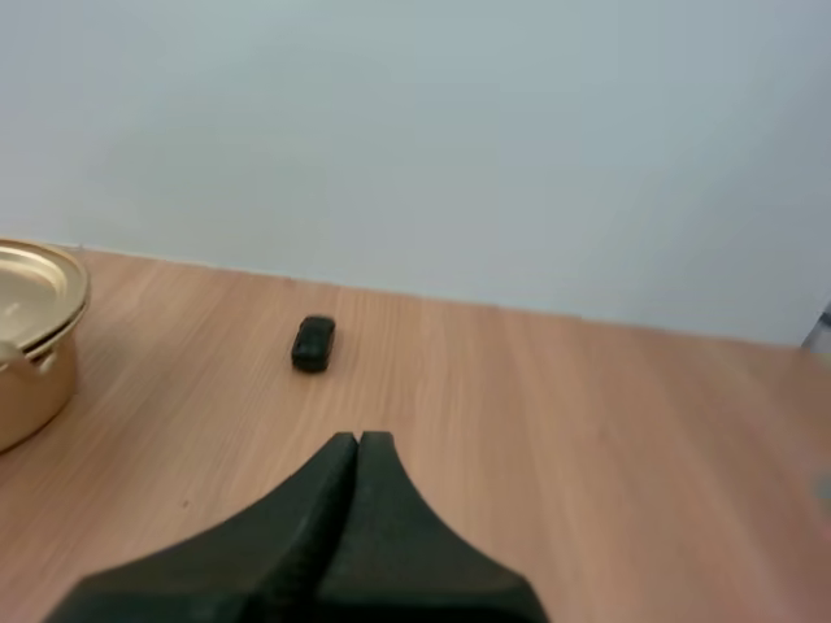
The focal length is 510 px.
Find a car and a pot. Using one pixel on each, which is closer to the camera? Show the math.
Car: pixel (313, 343), depth ≈ 38.2 cm
Pot: pixel (31, 331), depth ≈ 26.3 cm
Depths: 26.3 < 38.2
Closer: pot
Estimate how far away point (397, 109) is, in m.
0.415
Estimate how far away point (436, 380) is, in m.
0.396
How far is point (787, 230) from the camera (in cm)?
46.0
